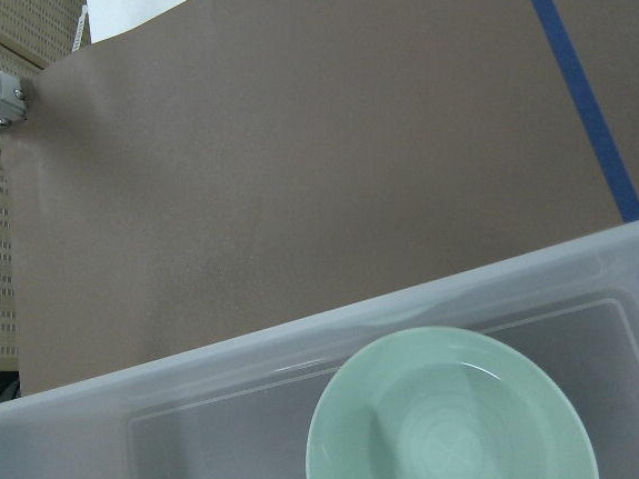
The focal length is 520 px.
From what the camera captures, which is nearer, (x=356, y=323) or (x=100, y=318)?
(x=356, y=323)

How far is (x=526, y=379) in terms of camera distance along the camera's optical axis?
23.5 cm

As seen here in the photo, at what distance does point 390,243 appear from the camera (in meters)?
0.294

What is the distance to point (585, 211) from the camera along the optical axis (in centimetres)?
26.1

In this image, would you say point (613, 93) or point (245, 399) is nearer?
point (613, 93)

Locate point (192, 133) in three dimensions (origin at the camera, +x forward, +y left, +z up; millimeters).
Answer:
(359, 88, 73)

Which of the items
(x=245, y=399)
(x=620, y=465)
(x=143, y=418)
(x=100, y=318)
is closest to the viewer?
(x=620, y=465)

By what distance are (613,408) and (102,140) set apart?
0.367 meters

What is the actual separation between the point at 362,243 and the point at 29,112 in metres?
0.303

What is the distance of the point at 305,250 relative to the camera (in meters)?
0.312

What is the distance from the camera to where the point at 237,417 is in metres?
0.303

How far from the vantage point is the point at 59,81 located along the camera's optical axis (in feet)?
1.351

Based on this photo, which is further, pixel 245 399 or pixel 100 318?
pixel 100 318

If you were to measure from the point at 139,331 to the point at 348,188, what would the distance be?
0.549 feet

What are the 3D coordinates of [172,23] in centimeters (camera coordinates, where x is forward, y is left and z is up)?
(38.5, 10.9, 16.0)

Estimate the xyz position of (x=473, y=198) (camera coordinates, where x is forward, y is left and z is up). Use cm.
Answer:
(28.3, -8.5, 2.3)

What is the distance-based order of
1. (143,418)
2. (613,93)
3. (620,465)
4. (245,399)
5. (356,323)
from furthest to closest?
(143,418) → (245,399) → (613,93) → (620,465) → (356,323)

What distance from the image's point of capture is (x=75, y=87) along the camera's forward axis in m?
0.406

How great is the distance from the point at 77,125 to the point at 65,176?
0.134ft

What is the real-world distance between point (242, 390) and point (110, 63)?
269mm

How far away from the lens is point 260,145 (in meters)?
0.338

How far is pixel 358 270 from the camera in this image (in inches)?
11.71

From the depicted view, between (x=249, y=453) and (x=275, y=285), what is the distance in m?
0.098
